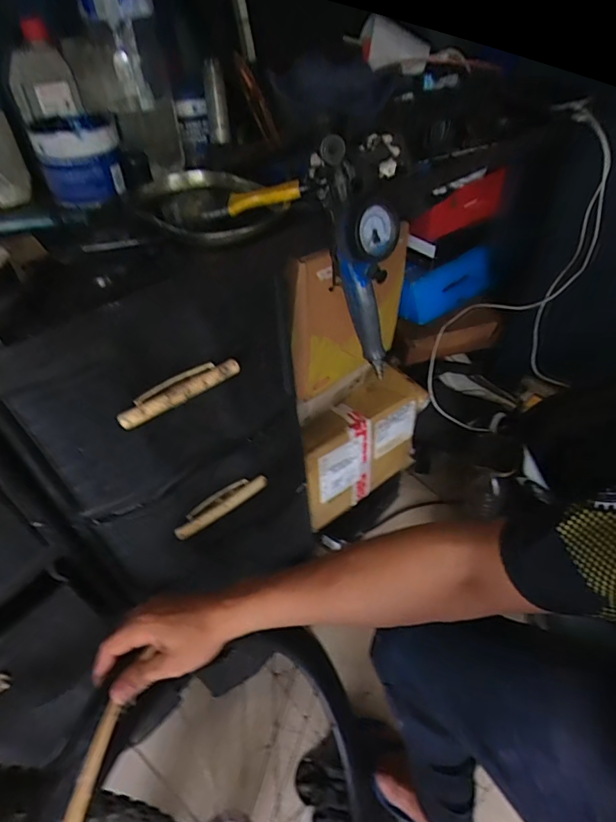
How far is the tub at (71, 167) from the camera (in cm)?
61.1
